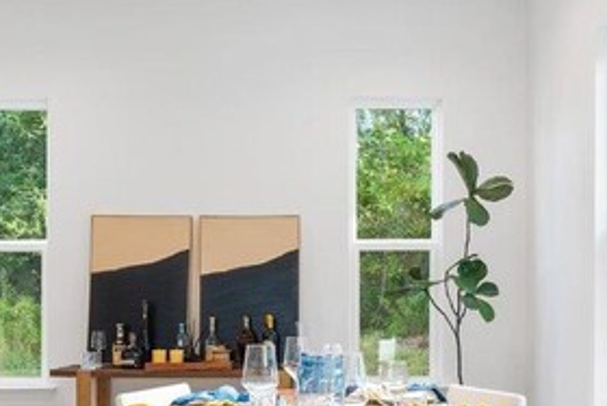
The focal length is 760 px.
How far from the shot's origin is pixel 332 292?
4803 mm

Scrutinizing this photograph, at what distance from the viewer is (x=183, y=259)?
4.78 meters

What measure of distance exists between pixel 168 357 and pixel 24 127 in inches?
72.6

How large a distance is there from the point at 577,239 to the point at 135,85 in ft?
9.39

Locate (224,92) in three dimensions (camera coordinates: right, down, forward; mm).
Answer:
(-500, -687, 4972)

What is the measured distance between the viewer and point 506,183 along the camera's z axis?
13.8 feet

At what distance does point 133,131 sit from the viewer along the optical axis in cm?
495

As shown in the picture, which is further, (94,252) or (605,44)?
(94,252)

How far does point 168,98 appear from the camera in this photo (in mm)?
4971

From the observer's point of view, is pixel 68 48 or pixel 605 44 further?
pixel 68 48

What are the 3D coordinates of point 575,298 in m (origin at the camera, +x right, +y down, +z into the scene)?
(1.44, 0.51, 3.96)

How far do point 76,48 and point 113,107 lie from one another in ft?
1.47

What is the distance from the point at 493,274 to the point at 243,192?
168cm

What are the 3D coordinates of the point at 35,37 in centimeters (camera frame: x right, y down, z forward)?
(-170, -103, 506)

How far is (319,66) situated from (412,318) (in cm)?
171

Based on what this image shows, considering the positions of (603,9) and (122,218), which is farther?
(122,218)

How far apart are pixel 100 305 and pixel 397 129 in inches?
86.6

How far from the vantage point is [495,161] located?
4.89 meters

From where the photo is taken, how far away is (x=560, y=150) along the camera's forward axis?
4300mm

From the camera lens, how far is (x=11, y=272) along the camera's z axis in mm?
4968

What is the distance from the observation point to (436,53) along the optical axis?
498cm
